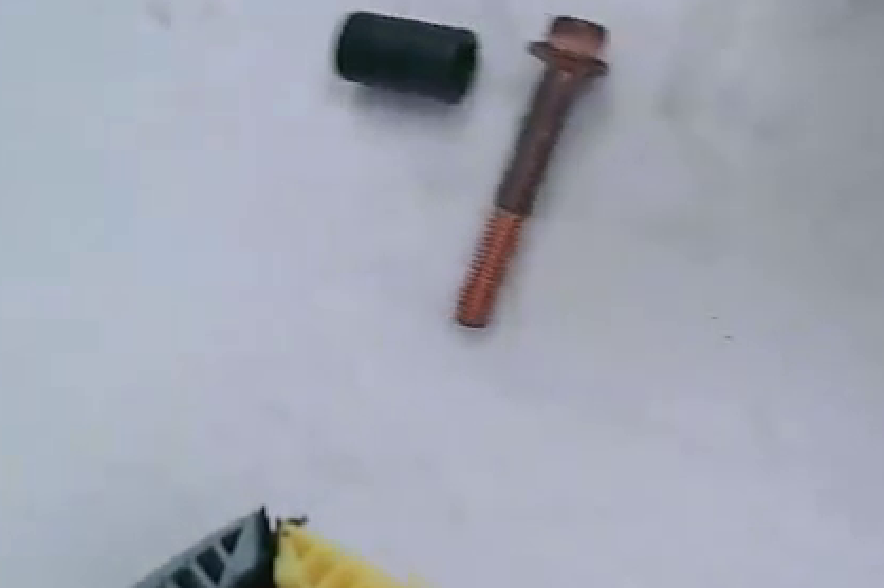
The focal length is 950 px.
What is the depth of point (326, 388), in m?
0.265
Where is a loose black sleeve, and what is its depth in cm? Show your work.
Position in the image: (404, 53)
Endpoints: (337, 45), (477, 70)
Size in the image = √((477 - 337)² + (70 - 45)²) = 142 px
True size ≈ 3.7 cm
Distance = focal length · true size / size in the image = 950 · 3.7 / 142 = 24.8 cm
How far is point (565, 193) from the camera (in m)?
0.236
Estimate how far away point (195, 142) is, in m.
0.290
